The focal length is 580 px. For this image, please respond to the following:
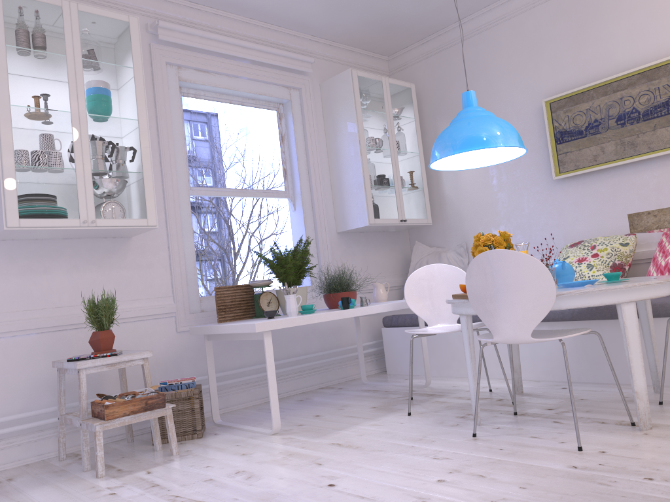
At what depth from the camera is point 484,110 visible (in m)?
3.35

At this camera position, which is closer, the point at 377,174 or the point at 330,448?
the point at 330,448

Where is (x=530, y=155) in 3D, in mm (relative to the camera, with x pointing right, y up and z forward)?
(1561, 766, 4638)

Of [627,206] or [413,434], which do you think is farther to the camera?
[627,206]

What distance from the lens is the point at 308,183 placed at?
487cm

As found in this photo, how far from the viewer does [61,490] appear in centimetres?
257

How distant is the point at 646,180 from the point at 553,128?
77 centimetres

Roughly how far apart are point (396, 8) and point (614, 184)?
2.16 meters

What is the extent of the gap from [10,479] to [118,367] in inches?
28.3

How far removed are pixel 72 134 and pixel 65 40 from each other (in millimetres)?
538

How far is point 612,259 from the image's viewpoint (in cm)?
388

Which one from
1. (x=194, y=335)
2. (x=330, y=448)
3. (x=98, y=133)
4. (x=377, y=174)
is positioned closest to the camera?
(x=330, y=448)

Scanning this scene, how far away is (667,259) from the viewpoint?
11.6 ft

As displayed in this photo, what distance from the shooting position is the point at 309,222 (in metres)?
4.82

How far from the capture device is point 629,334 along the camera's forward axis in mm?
2505

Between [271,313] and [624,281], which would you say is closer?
[624,281]

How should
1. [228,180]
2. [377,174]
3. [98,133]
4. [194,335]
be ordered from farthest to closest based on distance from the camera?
1. [377,174]
2. [228,180]
3. [194,335]
4. [98,133]

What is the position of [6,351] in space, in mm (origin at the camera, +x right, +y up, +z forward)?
(-1811, -553, 3196)

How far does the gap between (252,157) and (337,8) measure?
1.34 meters

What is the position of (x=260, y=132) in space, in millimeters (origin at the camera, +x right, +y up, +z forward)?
(-612, 971, 4742)

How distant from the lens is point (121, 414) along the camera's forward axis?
2.79m

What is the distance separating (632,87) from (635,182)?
655 millimetres

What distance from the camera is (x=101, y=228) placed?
325 cm
